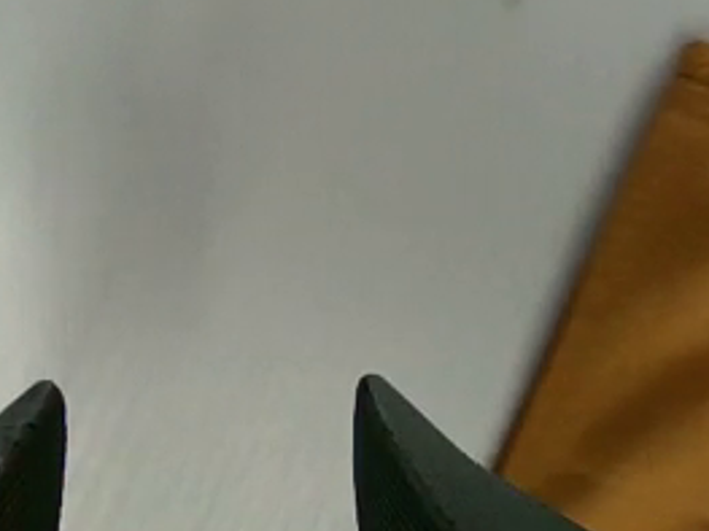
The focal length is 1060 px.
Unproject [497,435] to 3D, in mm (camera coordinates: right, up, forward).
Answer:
(29, -36, 227)

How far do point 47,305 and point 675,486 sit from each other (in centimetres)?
13.9

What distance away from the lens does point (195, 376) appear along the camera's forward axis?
20.8 cm

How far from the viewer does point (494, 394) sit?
0.738 feet

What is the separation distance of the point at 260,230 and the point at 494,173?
0.158 feet

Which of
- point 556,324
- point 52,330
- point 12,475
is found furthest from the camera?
point 556,324

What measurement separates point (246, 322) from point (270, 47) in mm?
53

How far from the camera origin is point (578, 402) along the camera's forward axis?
228mm

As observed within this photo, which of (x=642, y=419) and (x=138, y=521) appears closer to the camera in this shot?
(x=138, y=521)

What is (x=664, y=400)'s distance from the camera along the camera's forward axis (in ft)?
0.764

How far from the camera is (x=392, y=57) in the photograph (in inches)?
8.10

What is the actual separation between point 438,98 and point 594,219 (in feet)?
0.137

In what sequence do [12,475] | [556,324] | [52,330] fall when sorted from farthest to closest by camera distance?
1. [556,324]
2. [52,330]
3. [12,475]

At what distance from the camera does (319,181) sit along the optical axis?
0.207 meters

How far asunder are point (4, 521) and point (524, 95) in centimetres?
14.3

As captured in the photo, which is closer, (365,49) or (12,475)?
(12,475)

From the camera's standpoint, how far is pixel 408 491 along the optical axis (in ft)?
0.352

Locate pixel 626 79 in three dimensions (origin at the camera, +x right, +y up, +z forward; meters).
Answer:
(0.053, 0.037, 0.219)

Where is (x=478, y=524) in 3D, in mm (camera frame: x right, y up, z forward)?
(11, -23, 97)

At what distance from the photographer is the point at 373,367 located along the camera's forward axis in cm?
21.7

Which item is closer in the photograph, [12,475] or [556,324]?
[12,475]

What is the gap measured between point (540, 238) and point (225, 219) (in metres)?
0.065

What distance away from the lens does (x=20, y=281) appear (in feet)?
0.643
